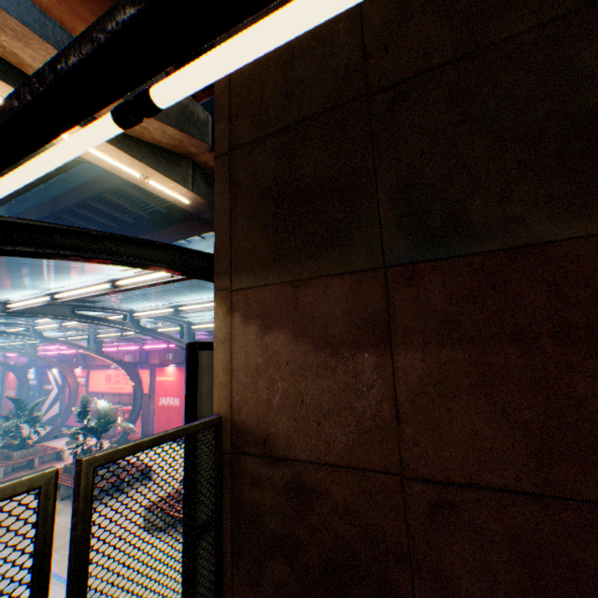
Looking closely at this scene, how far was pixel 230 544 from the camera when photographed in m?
2.60

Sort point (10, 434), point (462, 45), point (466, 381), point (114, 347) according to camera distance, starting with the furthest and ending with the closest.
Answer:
point (114, 347) > point (10, 434) > point (462, 45) > point (466, 381)

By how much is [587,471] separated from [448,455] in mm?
698

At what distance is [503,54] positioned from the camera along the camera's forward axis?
213 centimetres

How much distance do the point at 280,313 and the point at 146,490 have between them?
1362 centimetres

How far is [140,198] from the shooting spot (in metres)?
19.0

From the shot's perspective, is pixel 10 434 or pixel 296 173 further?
pixel 10 434

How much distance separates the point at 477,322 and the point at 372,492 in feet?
4.62

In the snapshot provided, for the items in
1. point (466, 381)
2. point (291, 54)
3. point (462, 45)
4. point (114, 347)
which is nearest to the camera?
point (466, 381)

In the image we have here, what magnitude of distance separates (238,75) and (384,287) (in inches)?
114

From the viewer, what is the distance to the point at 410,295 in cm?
220

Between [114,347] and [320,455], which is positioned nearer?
[320,455]

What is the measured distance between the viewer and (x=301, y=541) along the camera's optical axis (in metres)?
2.33

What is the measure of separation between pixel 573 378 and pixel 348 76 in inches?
113

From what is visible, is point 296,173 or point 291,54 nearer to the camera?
point 296,173

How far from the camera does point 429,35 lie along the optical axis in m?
2.39

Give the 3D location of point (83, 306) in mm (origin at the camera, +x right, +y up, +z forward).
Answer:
(-7130, -232, 9898)

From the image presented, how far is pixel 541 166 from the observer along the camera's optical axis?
1943 mm

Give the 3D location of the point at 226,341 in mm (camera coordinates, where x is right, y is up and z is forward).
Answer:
(-702, -412, 2898)

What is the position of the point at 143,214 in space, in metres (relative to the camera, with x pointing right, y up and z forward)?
(-10.90, 5.93, 20.95)

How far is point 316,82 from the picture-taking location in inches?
111

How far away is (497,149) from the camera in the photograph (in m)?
2.07

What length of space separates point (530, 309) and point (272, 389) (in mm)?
1972
